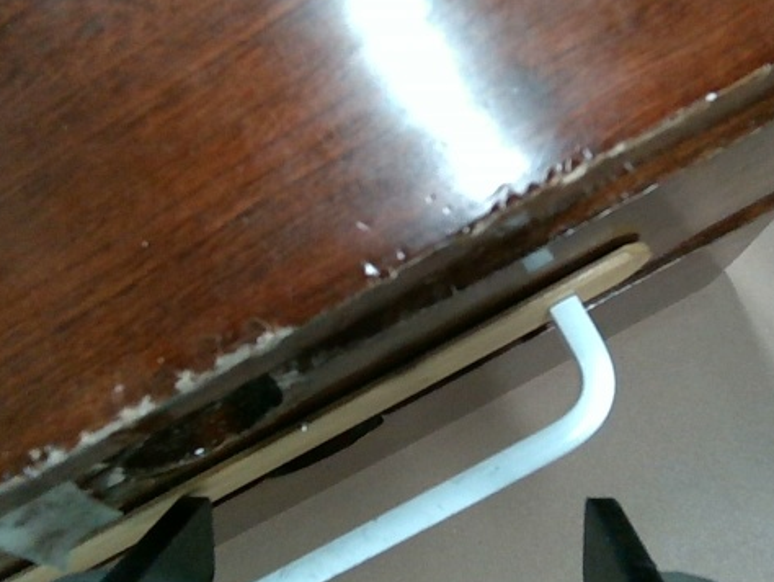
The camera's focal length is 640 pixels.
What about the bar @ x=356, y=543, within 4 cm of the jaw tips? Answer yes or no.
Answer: Yes
